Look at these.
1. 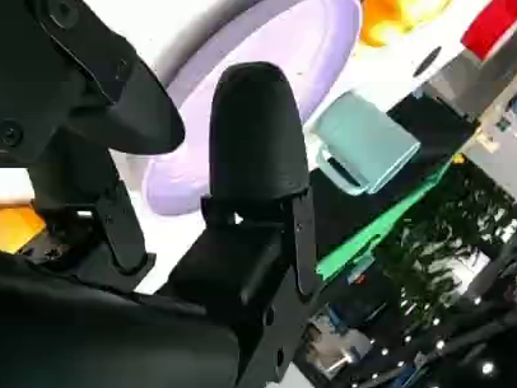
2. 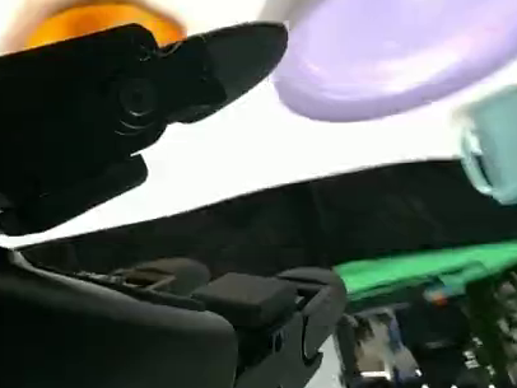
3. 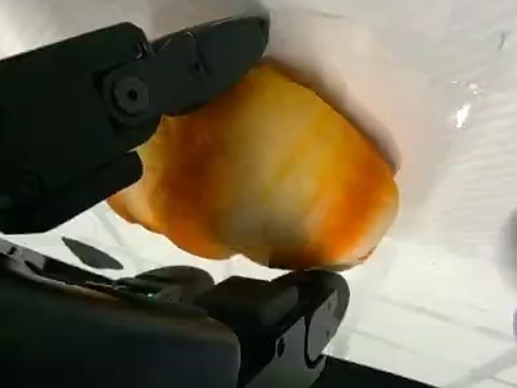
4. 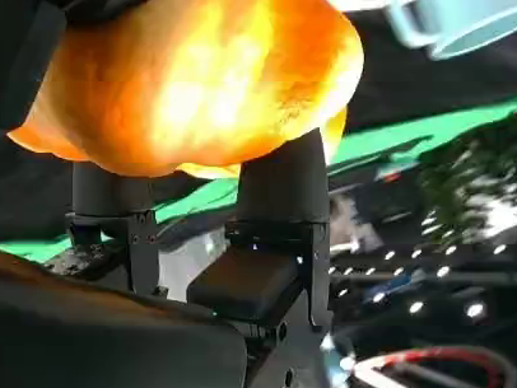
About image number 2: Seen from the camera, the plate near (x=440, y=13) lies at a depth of 32.0 centimeters.
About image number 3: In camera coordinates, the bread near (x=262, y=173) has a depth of 12.5 centimeters.
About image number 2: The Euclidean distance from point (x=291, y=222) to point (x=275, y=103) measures 52.0 centimeters.
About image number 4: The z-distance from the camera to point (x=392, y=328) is 547.2 centimeters.
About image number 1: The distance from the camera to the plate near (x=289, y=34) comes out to 33.1 centimeters.
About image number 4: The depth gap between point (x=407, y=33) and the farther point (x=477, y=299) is 473.9 centimeters.
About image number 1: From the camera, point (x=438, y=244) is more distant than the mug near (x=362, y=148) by 367.1 centimeters.
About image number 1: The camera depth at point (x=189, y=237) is 52.4 centimeters.
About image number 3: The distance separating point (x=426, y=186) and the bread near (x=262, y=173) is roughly 6.1 centimeters.
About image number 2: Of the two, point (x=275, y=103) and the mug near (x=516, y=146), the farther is the mug near (x=516, y=146).
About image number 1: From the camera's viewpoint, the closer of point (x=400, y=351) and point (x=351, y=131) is point (x=351, y=131).
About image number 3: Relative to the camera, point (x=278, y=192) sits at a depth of 12.6 centimeters.
